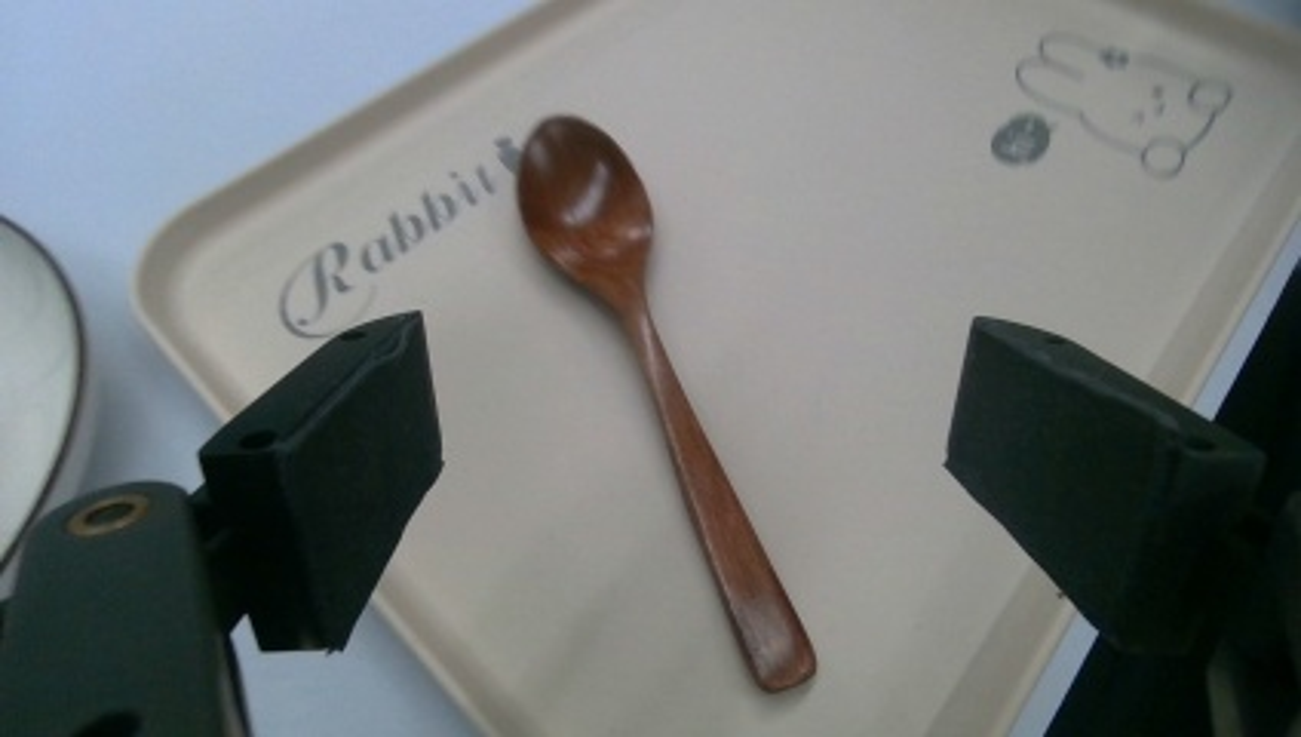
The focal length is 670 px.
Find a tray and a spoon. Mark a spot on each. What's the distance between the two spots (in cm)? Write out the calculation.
Tray: at (928, 161), depth ~ 24.5 cm
Spoon: at (584, 204), depth ~ 21.4 cm
Difference across the image ~ 12.6 cm
Depth difference = 24.5 - 21.4 = 3.1 cm
Straight-line distance = sqrt(difference across the image**2 + depth difference**2) = sqrt(12.6**2 + 3.1**2) = 13.0 cm
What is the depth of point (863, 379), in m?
0.199
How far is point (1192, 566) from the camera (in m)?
0.071
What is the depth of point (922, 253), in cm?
22.3
